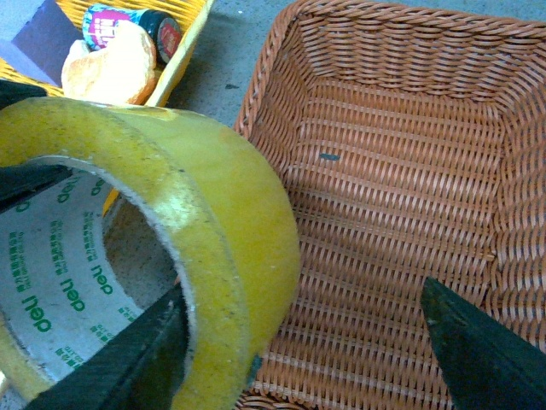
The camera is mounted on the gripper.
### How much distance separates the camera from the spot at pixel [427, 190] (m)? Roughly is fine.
0.27 m

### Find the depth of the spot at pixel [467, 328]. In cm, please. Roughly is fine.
8 cm

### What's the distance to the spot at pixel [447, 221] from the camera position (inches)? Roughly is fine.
10 in

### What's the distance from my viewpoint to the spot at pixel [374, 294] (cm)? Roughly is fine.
25 cm

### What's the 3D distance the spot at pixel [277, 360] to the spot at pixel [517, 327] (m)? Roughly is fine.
0.16 m

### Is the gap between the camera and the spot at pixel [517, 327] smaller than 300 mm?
Yep

